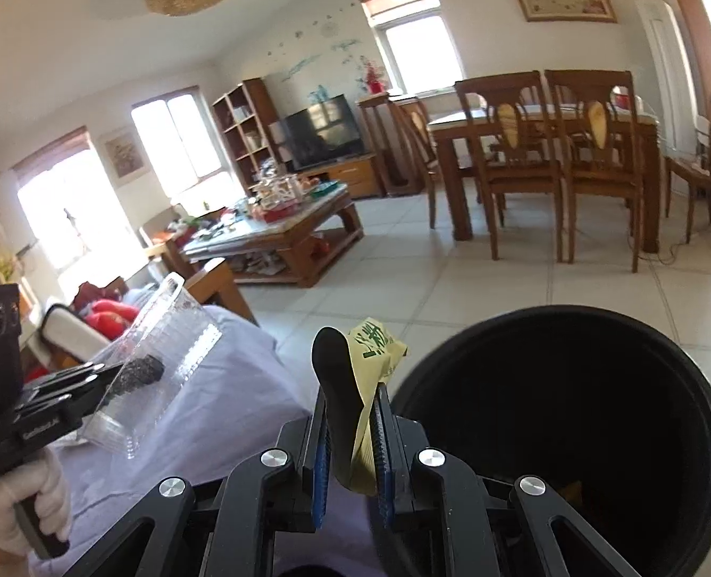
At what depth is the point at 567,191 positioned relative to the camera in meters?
1.42

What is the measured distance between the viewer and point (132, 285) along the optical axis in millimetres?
3234

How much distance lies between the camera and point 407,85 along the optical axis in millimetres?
3239

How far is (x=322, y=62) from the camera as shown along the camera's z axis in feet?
11.16

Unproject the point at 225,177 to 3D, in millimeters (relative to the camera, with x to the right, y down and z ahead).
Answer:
(-1928, -1714, 4507)

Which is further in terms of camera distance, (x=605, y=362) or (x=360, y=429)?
(x=605, y=362)

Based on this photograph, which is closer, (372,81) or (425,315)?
(425,315)

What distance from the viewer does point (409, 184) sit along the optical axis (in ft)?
10.99

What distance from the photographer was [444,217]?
2.55 meters

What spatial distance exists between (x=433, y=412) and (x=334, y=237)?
2378 millimetres

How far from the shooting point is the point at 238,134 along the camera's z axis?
4291mm

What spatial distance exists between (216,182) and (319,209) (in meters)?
2.92

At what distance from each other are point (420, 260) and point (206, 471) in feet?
6.31

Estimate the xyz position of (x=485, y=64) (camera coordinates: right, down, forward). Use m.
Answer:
(1.340, -2.349, 2.626)

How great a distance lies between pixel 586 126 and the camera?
116.8 cm

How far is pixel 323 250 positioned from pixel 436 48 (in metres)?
2.64

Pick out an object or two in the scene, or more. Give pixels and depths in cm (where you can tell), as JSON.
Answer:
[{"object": "wooden coffee table", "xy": [281, 232], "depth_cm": 202.7}, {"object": "tray", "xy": [169, 355]}, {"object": "TV", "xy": [324, 129], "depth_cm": 363.0}]

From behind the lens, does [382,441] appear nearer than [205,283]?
Yes
